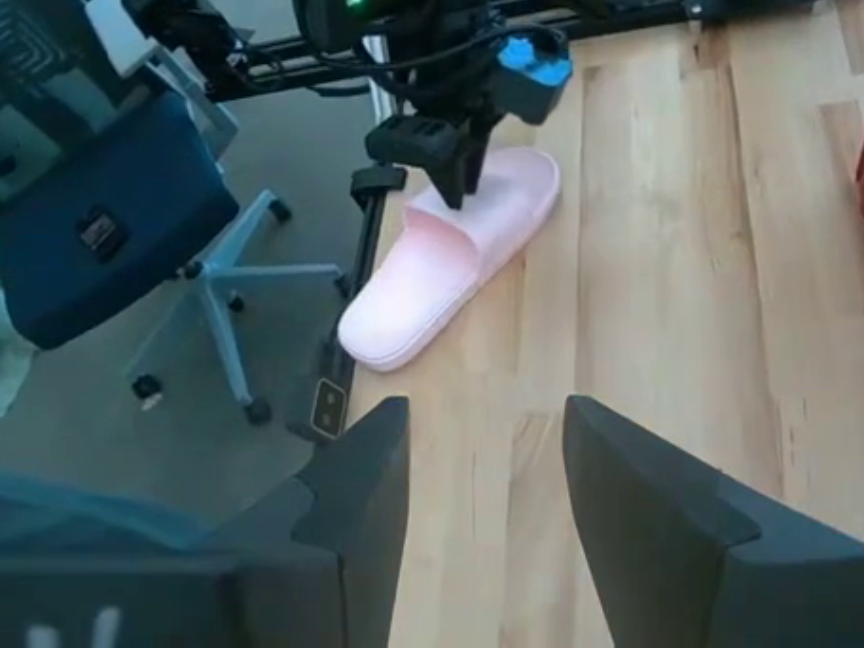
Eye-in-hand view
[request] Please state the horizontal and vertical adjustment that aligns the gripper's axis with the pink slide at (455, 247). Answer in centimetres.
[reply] Go 0.6 cm right and 8.3 cm down.
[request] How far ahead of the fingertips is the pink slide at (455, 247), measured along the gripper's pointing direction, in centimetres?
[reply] Estimated 43.2 cm.
